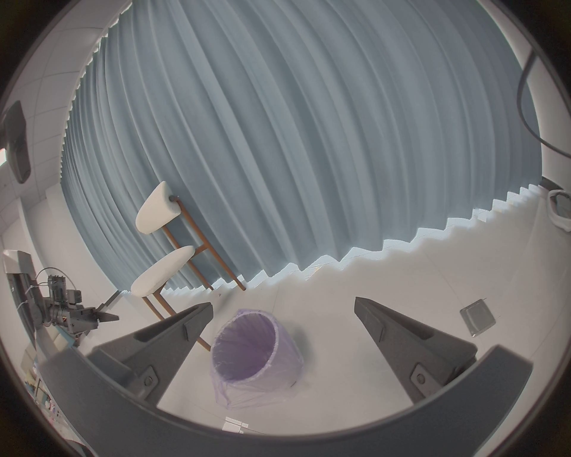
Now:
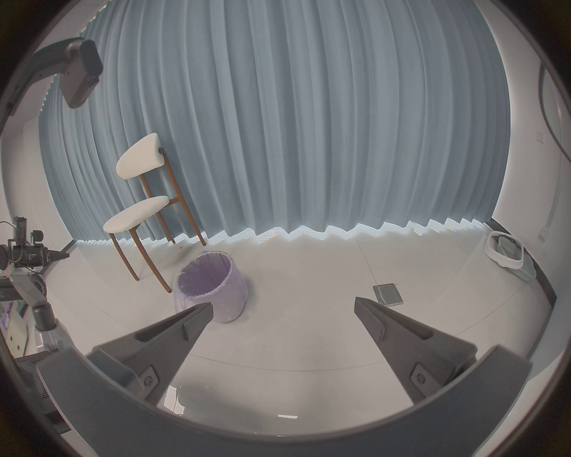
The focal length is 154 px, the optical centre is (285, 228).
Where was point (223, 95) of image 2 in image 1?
[223, 120]
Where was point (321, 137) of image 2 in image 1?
[352, 135]
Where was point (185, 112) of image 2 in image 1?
[189, 151]
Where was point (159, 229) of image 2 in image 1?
[194, 277]
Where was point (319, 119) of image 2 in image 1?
[342, 113]
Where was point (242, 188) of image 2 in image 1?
[273, 219]
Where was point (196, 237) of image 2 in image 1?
[234, 282]
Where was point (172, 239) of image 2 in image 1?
[210, 286]
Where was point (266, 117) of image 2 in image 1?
[279, 130]
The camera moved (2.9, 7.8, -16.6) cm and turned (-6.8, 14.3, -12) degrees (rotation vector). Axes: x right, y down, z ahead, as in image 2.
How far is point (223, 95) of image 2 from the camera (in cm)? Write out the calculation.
Match in image 1: (223, 120)
Lens distortion: too large to triangulate
Depth by eye ≈ 60.2 cm
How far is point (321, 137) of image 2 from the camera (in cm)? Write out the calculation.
Match in image 1: (352, 135)
Lens distortion: too large to triangulate
Depth by eye ≈ 72.8 cm
